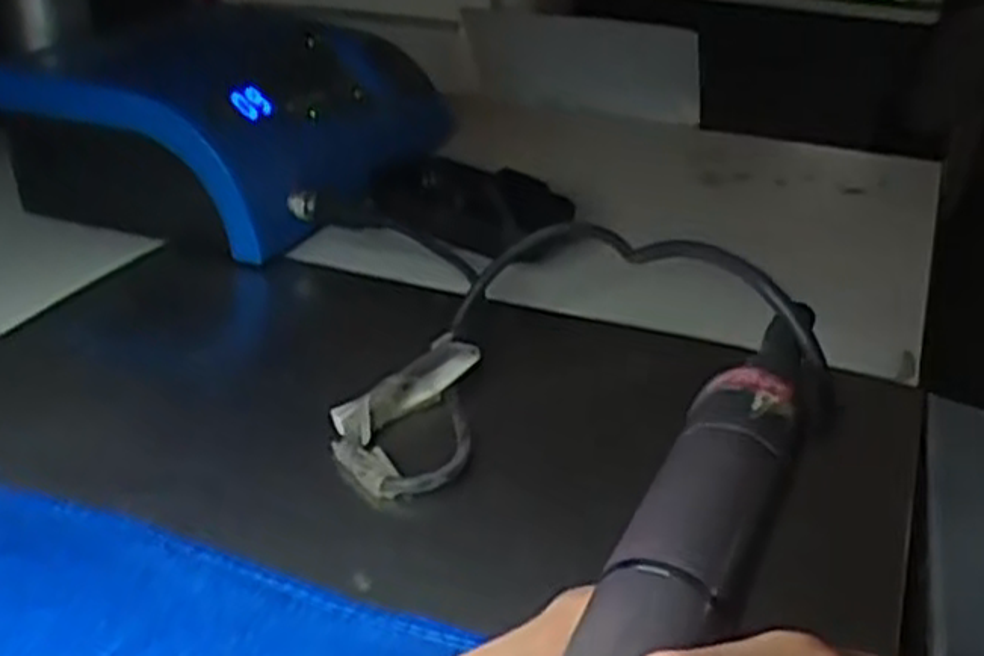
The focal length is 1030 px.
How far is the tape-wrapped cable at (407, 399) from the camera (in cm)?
37.0
